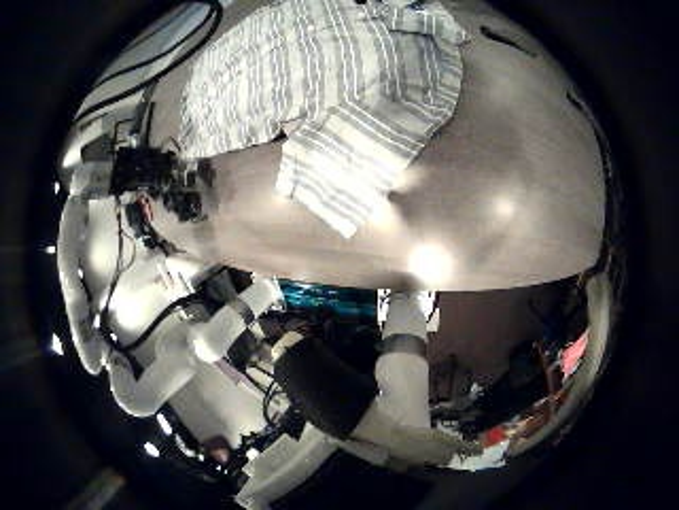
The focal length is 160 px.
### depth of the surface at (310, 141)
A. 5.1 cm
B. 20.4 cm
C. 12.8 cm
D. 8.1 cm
B

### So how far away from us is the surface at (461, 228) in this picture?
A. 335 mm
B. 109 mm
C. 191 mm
C

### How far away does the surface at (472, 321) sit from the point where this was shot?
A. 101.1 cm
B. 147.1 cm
A

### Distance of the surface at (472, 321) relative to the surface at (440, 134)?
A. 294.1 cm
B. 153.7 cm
B

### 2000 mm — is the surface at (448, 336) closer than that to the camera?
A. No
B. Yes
B

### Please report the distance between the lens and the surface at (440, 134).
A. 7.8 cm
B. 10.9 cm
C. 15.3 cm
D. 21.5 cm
C

